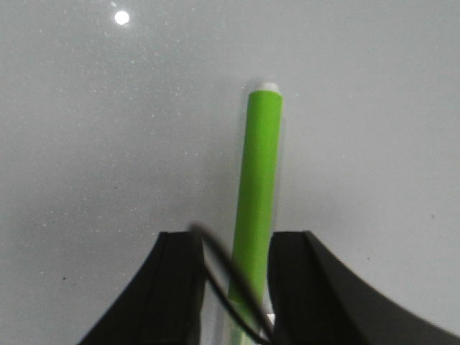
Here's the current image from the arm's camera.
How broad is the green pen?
My estimate is 15 mm.
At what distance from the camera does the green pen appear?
It's about 153 mm away.
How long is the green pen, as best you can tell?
My estimate is 92 mm.
